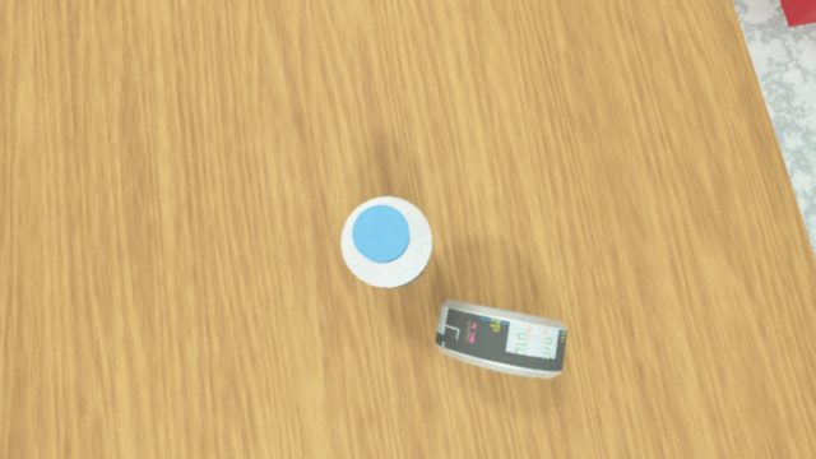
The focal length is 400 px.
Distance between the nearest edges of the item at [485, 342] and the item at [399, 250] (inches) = 1
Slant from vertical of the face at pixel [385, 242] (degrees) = 90
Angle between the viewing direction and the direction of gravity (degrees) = 8
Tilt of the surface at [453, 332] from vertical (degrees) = 35
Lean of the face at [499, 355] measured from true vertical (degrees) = 80
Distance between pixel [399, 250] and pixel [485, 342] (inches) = 3
